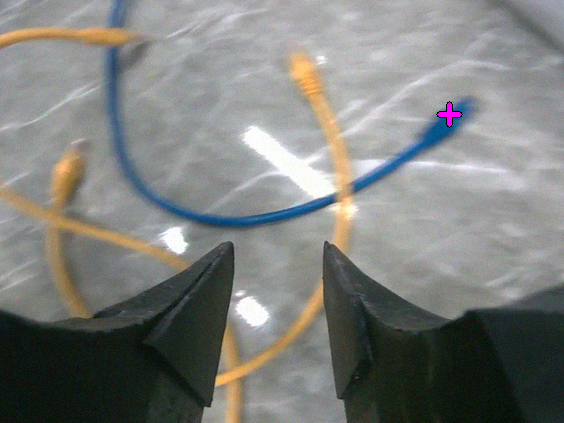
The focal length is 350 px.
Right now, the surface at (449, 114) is 14.7 cm from the gripper tips.
